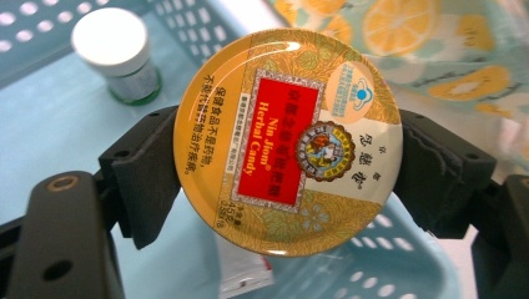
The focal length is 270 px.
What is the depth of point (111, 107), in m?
0.20
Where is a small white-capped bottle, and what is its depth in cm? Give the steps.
Pixel: (109, 34)
Edges: (100, 72), (147, 33)
Apparent span = √((147 - 100)² + (72 - 33)²) = 61 px
Physical span ≈ 3.6 cm
Depth = focal length · physical span / apparent span = 270 · 3.6 / 61 = 15.9 cm
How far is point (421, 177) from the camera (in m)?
0.07
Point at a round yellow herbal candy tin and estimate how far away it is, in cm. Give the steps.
Pixel: (287, 141)
Edges: (174, 142), (401, 142)
Apparent span = 401 - 174 = 227 px
Physical span ≈ 6.2 cm
Depth = focal length · physical span / apparent span = 270 · 6.2 / 227 = 7.4 cm
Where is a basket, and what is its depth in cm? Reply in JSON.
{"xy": [59, 110], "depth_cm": 19.6}
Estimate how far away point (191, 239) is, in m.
0.18
